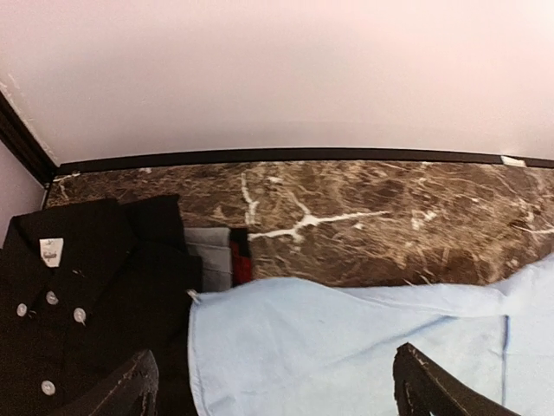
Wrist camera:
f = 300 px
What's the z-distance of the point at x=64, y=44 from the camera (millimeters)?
The distance from the camera to the point at x=64, y=44 is 224 millimeters.
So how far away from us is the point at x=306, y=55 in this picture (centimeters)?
The camera is separated from the point at x=306, y=55 by 27.9 centimeters.
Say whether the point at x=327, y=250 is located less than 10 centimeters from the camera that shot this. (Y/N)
N.
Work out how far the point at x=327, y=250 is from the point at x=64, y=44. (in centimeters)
The Euclidean distance from the point at x=327, y=250 to the point at x=64, y=44 measures 36.4 centimeters.
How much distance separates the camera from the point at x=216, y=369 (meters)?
The point at x=216, y=369 is at a depth of 0.201 meters.
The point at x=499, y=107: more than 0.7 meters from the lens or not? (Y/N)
N.
